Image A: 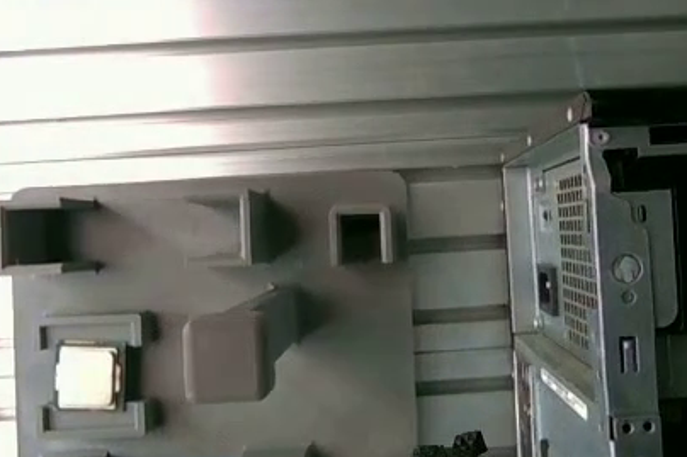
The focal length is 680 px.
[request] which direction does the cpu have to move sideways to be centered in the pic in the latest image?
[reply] right
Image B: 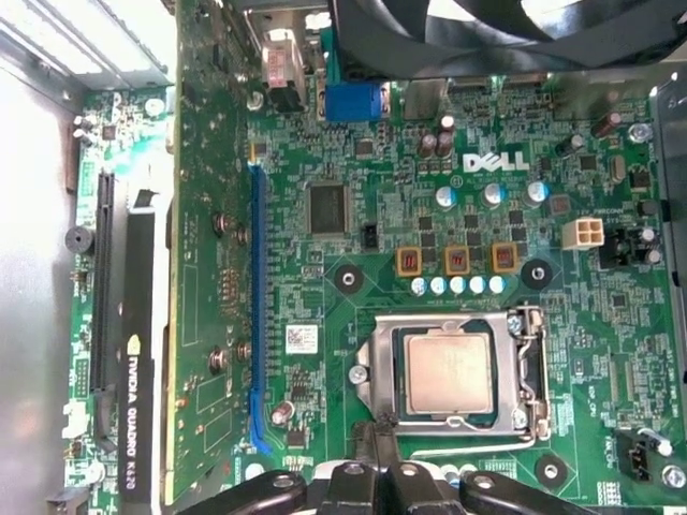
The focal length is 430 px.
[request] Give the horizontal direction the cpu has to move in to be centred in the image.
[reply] left
